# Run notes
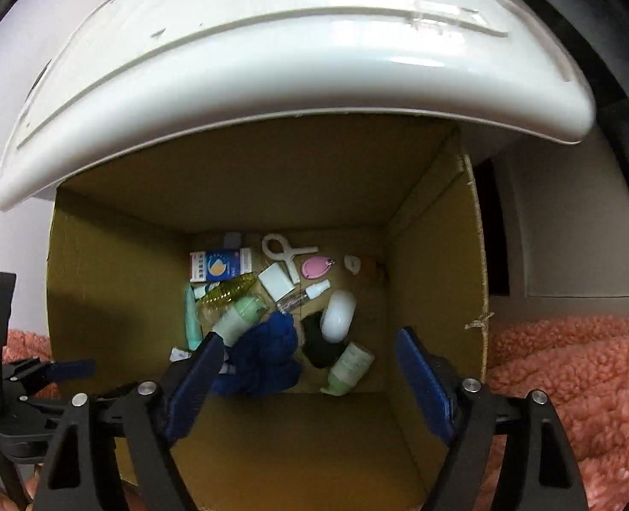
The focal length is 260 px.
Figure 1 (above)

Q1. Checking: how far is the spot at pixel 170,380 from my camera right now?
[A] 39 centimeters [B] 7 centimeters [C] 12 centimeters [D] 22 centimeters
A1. [B]

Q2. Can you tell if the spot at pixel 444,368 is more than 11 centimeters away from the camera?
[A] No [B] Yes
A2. [A]

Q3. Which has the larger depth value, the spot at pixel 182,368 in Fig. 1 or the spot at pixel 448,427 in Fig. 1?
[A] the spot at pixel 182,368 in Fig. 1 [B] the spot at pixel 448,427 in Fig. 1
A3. [A]

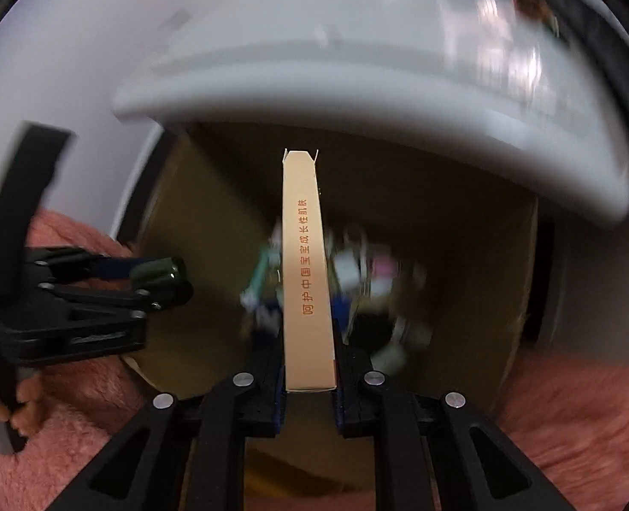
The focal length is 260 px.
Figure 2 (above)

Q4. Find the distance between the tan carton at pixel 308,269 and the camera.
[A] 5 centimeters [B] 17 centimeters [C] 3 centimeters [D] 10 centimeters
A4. [D]

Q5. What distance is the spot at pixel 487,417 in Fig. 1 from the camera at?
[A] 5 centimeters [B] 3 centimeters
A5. [A]

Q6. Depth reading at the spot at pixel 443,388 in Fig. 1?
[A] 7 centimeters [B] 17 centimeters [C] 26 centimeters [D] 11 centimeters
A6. [A]

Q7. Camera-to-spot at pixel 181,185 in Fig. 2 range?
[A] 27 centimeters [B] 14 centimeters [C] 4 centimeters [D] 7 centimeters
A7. [A]

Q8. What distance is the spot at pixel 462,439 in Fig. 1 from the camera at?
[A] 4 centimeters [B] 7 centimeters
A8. [A]

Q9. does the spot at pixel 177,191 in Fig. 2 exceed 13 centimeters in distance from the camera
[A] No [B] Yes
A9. [B]

